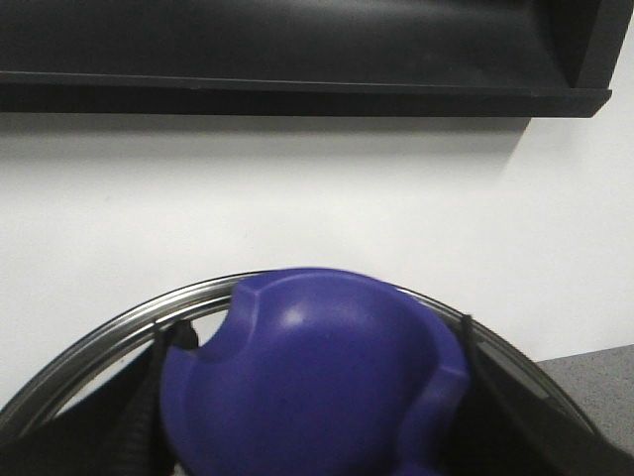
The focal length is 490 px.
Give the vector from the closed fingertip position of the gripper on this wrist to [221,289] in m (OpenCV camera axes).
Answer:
(-0.034, -0.007, 0.061)

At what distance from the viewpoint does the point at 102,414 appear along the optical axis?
0.239 ft

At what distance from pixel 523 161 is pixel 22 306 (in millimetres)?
444

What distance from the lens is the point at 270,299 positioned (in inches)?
4.43

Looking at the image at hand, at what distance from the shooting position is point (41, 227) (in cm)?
35.3

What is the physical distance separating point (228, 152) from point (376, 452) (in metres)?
0.31

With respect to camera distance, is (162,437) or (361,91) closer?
(162,437)

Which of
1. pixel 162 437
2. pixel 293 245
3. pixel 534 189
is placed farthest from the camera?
pixel 534 189

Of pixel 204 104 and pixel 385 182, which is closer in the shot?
pixel 204 104

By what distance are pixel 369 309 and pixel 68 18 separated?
26.9 cm

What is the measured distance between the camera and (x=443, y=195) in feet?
1.49

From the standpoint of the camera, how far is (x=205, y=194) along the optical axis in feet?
1.26

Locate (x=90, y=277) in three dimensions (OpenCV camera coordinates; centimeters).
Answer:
(-17.4, 4.5, 37.7)

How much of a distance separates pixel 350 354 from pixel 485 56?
1.046 ft

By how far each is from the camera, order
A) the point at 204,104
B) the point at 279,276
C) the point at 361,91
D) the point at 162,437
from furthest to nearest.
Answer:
the point at 361,91 → the point at 204,104 → the point at 279,276 → the point at 162,437

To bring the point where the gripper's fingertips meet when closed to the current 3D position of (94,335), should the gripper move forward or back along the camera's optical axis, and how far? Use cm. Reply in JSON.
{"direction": "forward", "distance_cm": 4.0}

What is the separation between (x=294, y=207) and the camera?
410 millimetres

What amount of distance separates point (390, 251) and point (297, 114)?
7.22 inches

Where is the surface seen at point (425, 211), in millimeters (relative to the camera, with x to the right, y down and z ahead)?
(100, -6, 453)

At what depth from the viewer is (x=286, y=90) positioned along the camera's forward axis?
30.9 cm

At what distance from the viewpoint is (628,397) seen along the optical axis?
1.777ft

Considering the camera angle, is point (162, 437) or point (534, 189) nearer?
point (162, 437)

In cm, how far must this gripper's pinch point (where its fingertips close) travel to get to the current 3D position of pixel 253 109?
22.7

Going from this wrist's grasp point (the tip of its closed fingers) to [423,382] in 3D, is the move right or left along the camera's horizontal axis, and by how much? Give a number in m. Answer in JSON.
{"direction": "right", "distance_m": 0.022}

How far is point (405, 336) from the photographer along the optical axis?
0.363 feet

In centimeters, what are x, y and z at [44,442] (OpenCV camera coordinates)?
(-3.6, 3.0, 6.5)

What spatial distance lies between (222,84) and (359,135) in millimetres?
144
